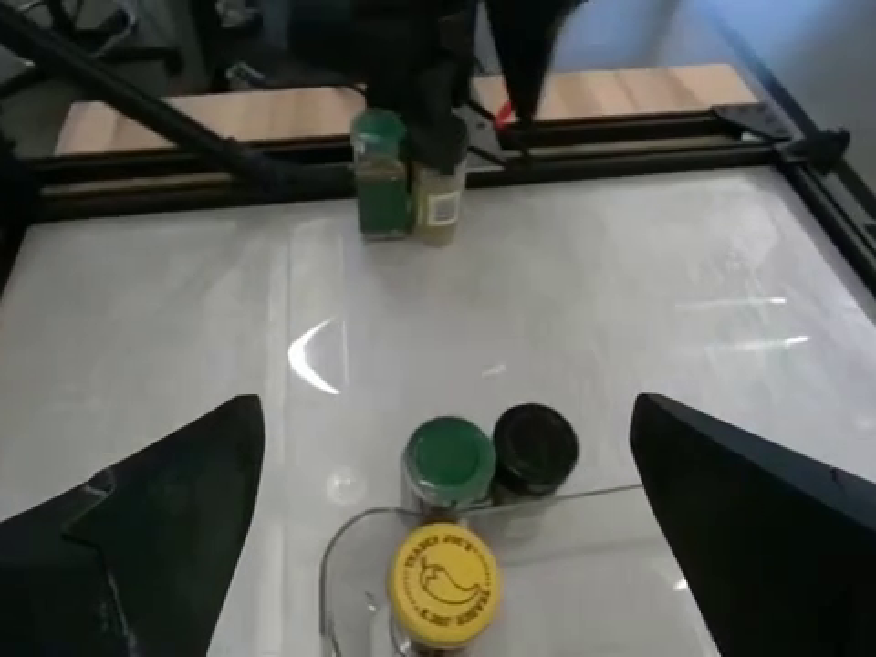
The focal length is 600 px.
1. Is the end effector positioned to the left of the black-lidded jar at (535,444)? Write 1 for yes and 0 for no.
1
2. In a straight line, is the green-lidded jar at (448,462) within 400 mm of where the gripper's fingertips are? Write 1 for yes and 0 for no.
1
3. In the image, to move the green-lidded jar at (448,462) to the yellow-lidded jar at (442,583), is the direction down or up?
down
4. How far should the yellow-lidded jar at (442,583) move left/right, up/down and forward/back, in the camera's frame, to reach where the black-lidded jar at (535,444) is?
right 50 mm, up 49 mm, forward 49 mm
